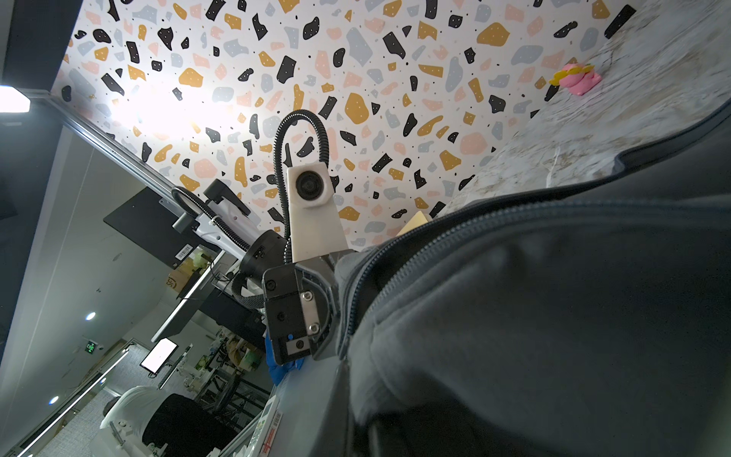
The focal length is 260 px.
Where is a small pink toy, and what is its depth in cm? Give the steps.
Location: (577, 77)
Endpoints: (565, 66), (585, 92)
Size in pixels = sqrt((585 - 565)^2 + (92 - 66)^2) = 33 px
Real size: about 5.6 cm
Depth = focal length * real size / size in pixels = 260 * 5.6 / 33 = 44.1 cm
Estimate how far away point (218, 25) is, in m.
0.589
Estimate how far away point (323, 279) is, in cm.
15.1
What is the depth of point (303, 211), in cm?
20.9
